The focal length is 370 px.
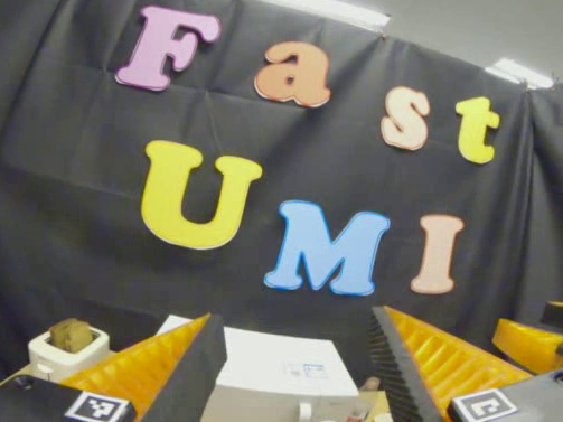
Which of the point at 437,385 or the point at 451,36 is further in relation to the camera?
the point at 451,36

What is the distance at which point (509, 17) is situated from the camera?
2.545m

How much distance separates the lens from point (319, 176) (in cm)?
115.7

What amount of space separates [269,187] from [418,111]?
669 mm

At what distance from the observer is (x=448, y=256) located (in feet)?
3.869

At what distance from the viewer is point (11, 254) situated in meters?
0.921

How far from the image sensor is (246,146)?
112.4 centimetres

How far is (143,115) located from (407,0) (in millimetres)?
3239

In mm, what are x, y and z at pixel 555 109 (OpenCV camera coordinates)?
(1252, -462, 1208)

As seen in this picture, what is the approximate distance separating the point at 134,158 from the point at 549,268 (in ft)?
4.952

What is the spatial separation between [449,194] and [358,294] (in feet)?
1.764

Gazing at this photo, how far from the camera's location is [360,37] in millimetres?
1244

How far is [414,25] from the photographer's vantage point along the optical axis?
3195 millimetres

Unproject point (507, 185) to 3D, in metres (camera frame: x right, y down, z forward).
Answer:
(0.915, -0.082, 1.242)

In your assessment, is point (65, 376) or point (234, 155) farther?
point (234, 155)

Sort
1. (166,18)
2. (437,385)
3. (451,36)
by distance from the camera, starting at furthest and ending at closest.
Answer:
1. (451,36)
2. (166,18)
3. (437,385)

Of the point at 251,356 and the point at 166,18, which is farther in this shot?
the point at 166,18

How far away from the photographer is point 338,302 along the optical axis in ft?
3.707

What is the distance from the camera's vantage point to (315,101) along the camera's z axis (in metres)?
1.169

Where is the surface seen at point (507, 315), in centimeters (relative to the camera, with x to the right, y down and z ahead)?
(84.8, 49.9, 112.8)

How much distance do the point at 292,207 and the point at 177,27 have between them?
86.0 cm

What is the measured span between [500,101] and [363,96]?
71.1cm

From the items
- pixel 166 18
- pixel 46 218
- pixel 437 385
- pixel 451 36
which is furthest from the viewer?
pixel 451 36
